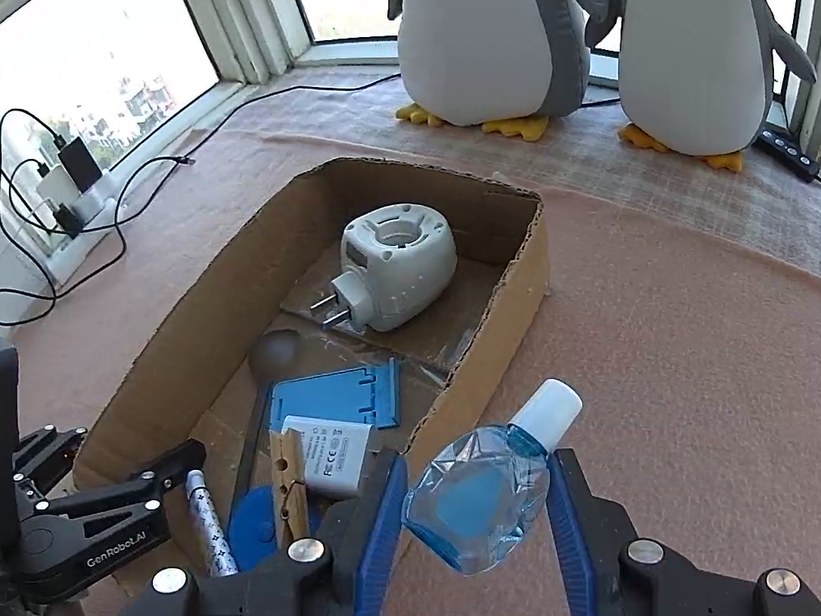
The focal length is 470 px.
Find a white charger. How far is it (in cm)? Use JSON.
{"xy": [398, 251], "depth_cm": 22.1}
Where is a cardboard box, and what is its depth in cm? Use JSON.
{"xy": [188, 384], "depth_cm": 24.3}
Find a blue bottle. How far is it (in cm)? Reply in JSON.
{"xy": [482, 494], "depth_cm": 10.9}
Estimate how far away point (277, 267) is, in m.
0.283
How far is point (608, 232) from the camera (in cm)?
28.9
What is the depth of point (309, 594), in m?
0.070
